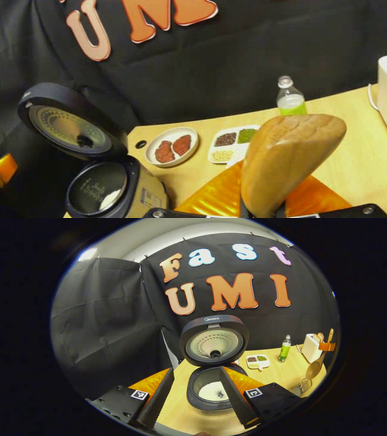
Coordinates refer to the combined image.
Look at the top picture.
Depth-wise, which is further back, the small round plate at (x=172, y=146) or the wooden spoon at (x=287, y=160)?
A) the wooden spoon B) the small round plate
B)

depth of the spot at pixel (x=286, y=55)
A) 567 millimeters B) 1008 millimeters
A)

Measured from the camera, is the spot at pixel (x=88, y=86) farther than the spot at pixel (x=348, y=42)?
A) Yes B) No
A)

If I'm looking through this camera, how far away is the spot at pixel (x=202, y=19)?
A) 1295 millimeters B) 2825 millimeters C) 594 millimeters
C)

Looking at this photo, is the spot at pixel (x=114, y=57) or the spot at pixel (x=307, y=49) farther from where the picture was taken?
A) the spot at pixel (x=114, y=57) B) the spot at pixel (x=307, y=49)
A)

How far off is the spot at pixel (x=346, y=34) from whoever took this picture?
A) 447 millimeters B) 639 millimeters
A)

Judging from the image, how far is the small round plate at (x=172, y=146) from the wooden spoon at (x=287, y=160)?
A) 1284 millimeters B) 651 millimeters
B)

